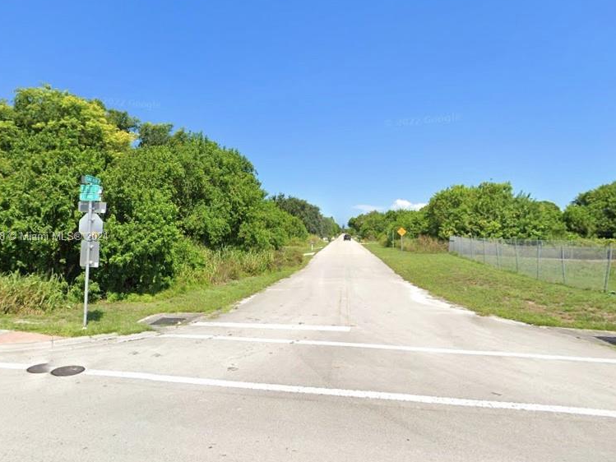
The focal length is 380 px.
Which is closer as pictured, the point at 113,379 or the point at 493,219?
the point at 113,379

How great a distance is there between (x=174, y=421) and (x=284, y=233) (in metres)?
24.0

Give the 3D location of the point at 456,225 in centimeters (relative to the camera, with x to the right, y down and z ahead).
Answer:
(1742, -59, 4344)

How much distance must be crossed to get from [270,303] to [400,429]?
8254mm

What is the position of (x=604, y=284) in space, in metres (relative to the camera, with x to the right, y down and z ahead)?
(10.62, 1.94, 12.98)

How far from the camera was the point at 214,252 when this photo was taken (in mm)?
18967

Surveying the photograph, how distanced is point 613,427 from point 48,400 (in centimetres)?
613

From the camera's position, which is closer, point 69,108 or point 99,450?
point 99,450

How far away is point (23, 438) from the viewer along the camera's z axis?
363cm

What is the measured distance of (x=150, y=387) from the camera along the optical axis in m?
4.93

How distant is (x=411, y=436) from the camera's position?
3.55 metres

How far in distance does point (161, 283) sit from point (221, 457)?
1049 centimetres

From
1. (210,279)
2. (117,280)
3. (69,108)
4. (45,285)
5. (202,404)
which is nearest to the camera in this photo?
(202,404)

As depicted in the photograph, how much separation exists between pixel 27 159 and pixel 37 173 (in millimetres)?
749

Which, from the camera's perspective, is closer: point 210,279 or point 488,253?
point 210,279

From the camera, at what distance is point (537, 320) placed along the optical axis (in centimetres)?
876

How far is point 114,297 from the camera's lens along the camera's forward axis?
452 inches

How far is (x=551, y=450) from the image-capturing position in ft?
10.5

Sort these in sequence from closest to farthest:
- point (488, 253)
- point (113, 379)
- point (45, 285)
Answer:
point (113, 379) < point (45, 285) < point (488, 253)

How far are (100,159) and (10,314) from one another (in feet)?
19.8

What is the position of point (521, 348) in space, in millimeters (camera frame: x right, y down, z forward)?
(3857, 2130, 6596)

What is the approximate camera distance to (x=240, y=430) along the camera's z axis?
12.2ft

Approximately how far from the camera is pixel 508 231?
40.7m
